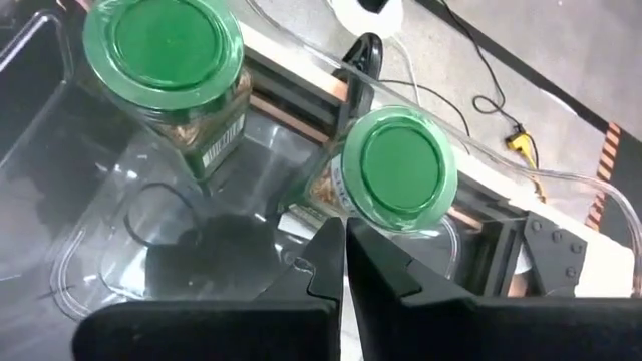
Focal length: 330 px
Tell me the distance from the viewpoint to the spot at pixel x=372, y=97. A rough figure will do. 0.21 meters
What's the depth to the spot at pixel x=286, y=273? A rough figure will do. 0.07 meters
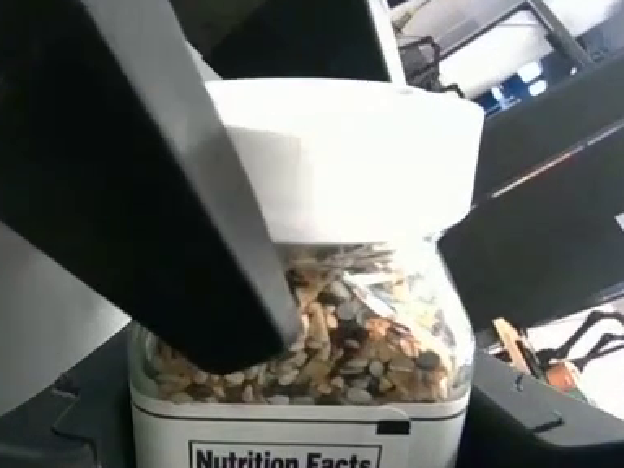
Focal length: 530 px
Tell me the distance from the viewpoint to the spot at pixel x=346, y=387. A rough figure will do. 0.06 meters
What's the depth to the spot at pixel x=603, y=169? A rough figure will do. 1.48 meters
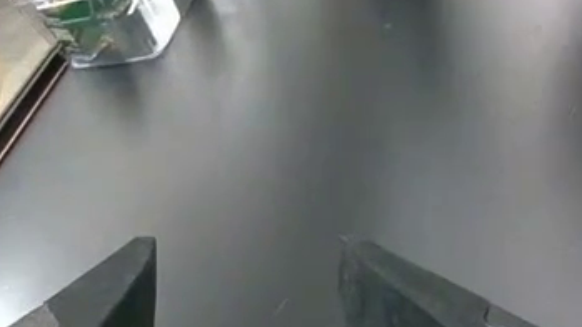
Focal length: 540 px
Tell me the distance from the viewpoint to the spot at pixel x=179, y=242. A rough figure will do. 0.41 meters
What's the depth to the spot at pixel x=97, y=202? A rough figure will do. 0.46 meters
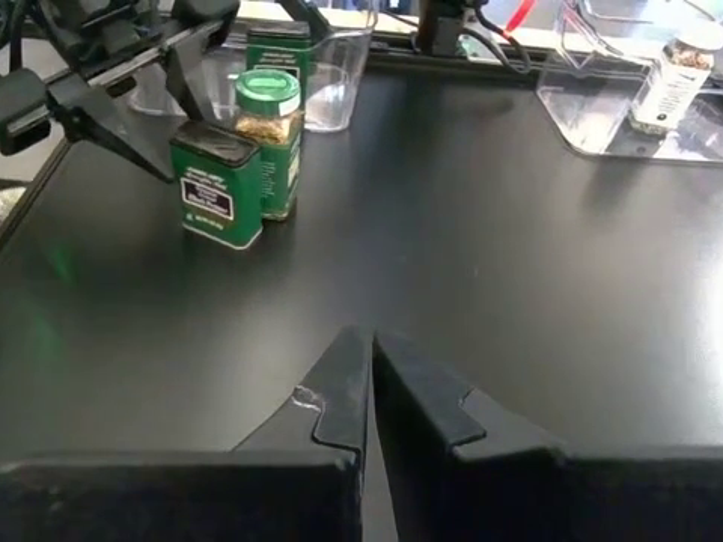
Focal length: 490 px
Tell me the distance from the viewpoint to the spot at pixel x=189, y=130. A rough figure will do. 0.33 meters
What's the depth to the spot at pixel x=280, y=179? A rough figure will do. 0.36 meters
